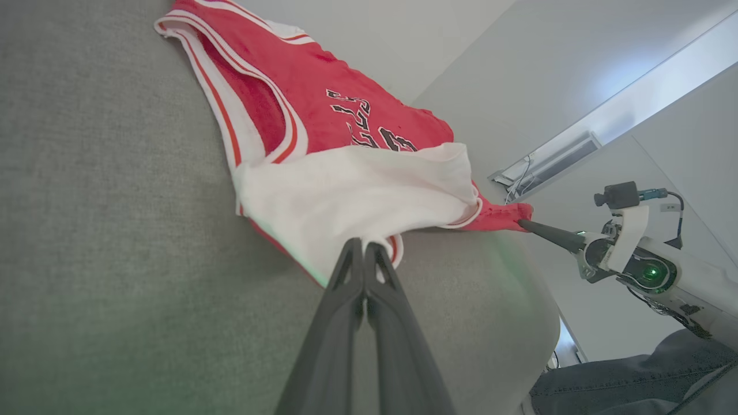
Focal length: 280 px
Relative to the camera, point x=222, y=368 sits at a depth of 13 cm.
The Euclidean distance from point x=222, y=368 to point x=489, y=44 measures 86 cm.
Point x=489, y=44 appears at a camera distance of 71 cm.
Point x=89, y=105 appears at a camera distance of 14 cm.
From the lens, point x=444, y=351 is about 24 cm away.
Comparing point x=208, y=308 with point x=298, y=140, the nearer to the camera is point x=208, y=308.
